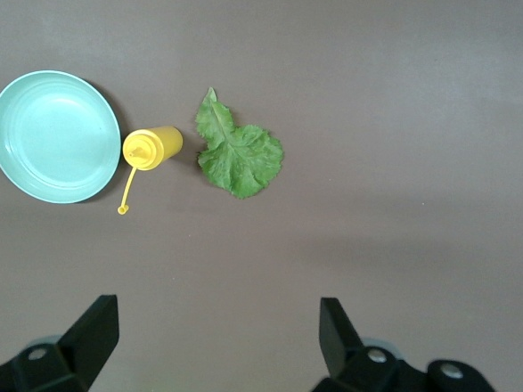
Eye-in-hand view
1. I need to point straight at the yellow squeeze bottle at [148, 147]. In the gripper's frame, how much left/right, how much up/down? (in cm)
left 10, then up 7
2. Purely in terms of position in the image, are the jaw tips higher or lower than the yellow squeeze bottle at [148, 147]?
lower
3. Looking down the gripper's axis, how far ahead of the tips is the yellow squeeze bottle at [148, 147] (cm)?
23
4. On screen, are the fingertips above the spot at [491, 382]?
yes
